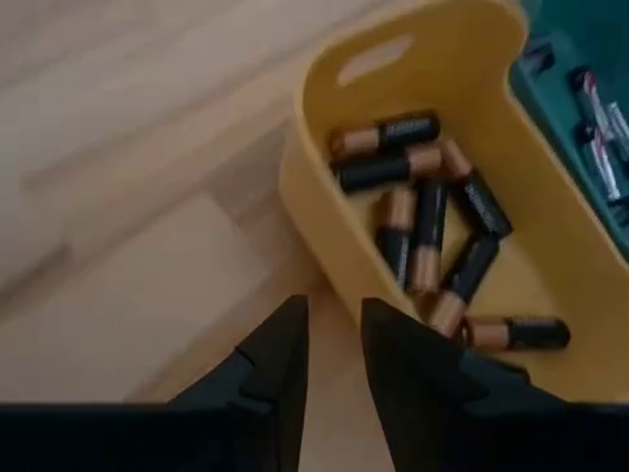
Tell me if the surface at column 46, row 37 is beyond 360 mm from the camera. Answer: Nope.
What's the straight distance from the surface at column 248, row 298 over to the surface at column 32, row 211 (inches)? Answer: It's about 3.2 in.
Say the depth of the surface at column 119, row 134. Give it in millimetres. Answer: I'd say 157 mm.
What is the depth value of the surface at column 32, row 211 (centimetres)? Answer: I'd say 14.0 cm.
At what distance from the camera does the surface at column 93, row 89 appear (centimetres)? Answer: About 15.7 cm from the camera.
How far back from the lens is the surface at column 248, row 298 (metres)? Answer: Somewhere near 0.157 m.
